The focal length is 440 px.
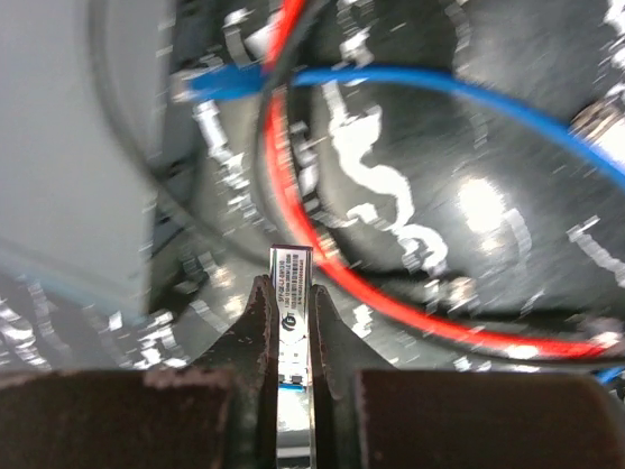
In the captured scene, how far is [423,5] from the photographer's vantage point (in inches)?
7.49

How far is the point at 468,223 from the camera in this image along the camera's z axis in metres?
0.230

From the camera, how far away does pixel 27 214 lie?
0.782ft

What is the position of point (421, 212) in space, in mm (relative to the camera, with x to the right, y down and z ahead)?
(57, -11, 233)

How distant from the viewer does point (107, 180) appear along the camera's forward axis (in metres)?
0.216

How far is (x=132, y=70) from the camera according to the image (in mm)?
187

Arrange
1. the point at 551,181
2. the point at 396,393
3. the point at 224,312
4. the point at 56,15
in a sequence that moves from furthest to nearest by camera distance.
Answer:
the point at 224,312
the point at 551,181
the point at 56,15
the point at 396,393

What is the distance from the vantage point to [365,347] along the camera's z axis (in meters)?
0.092

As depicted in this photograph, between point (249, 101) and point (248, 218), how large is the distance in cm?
6.7

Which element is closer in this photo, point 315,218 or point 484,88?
point 484,88

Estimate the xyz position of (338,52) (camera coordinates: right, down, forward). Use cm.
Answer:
(1.2, -8.5, 20.6)

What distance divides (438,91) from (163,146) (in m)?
0.131

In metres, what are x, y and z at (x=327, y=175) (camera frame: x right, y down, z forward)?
(0.008, -0.031, 0.235)

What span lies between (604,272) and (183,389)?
0.808 ft

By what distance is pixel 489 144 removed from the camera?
21.0cm

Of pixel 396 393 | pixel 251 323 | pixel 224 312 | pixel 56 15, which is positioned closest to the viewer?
pixel 396 393

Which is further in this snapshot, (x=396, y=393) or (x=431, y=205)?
(x=431, y=205)

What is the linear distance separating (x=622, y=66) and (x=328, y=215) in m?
0.148

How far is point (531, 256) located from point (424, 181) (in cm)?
6.9

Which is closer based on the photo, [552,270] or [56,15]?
[56,15]

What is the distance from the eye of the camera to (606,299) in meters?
0.231

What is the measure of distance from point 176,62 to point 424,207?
0.455 ft

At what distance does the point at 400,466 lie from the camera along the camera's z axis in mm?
34
